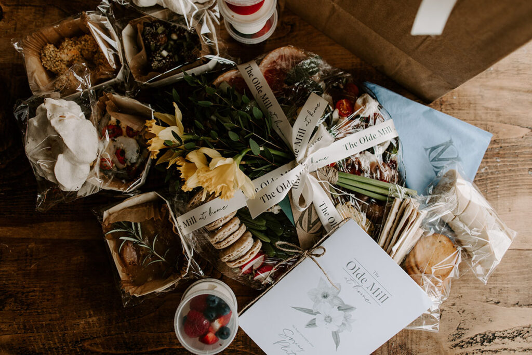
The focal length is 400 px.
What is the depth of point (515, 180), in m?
0.542
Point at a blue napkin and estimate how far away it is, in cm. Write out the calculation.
Pixel: (431, 138)
Opposite edges: (364, 84), (477, 169)
Size in the image = √((477 − 364)² + (169 − 84)²) = 141 px
Actual size ≈ 18.6 cm
Distance = focal length × actual size / size in the image = 400 × 18.6 / 141 = 52.8 cm
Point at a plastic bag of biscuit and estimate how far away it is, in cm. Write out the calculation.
Pixel: (420, 249)
Opposite edges: (397, 185), (438, 328)
Size in the image = √((438 − 397)² + (328 − 185)²) = 149 px
Actual size ≈ 17.6 cm
Distance = focal length × actual size / size in the image = 400 × 17.6 / 149 = 47.2 cm
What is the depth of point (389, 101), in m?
0.525
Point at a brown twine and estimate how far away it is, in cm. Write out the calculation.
Pixel: (303, 254)
Opposite edges: (275, 245), (338, 288)
Size in the image = √((338 − 275)² + (288 − 245)²) = 76 px
Actual size ≈ 9.0 cm
Distance = focal length × actual size / size in the image = 400 × 9.0 / 76 = 47.4 cm
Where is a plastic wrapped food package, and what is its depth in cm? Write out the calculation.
Pixel: (271, 225)
Opposite edges: (199, 253), (320, 60)
Size in the image = √((320 − 199)² + (253 − 60)²) = 228 px
Actual size ≈ 27.3 cm
Distance = focal length × actual size / size in the image = 400 × 27.3 / 228 = 47.9 cm
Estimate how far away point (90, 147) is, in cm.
43.8
